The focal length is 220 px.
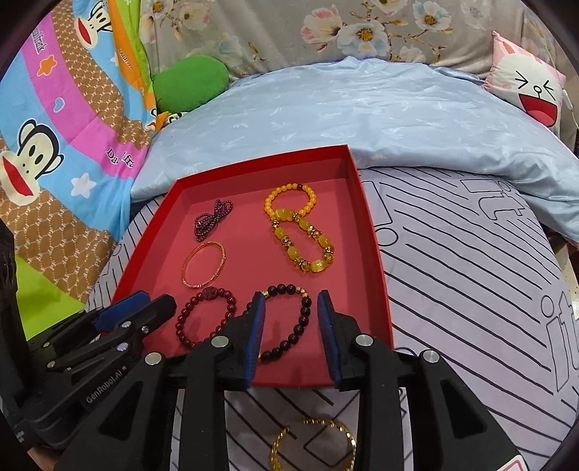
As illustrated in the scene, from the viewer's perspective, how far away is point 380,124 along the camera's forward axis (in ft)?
0.95

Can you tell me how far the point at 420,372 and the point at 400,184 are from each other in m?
0.23

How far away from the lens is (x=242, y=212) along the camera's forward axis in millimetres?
276

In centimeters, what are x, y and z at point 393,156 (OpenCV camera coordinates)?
(12.9, -11.0, 24.6)

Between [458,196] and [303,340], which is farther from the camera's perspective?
[458,196]

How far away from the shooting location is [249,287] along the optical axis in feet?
0.67

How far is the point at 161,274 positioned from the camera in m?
0.24

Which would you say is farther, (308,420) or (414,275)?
(414,275)

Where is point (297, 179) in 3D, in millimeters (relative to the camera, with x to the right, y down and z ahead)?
(9, -82, 279)

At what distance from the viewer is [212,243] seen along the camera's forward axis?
0.25 meters

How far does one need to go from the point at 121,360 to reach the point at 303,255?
17.4 cm

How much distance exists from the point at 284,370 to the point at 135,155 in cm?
58.4

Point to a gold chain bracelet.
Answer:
(313,440)

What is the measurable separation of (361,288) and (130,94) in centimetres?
84.0

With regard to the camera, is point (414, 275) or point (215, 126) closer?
point (414, 275)

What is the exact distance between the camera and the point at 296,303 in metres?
0.18

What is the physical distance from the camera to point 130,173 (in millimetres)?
390

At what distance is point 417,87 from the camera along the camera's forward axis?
44.0cm

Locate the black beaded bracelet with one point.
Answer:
(290, 319)

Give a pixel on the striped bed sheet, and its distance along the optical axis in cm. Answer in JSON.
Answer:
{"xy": [470, 254], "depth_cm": 16.5}
